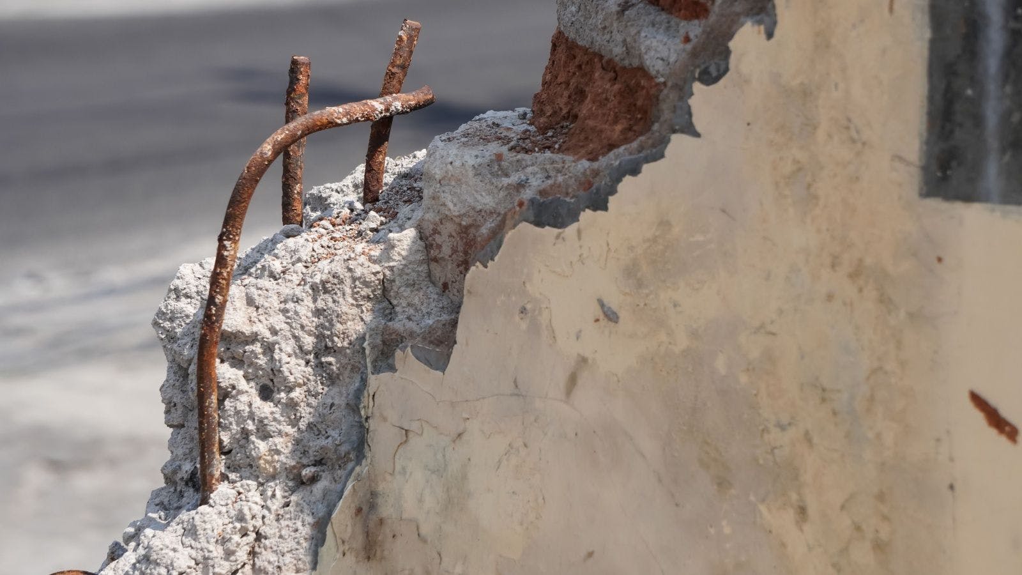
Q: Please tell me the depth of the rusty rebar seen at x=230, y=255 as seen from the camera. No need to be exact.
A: That's 30 inches.
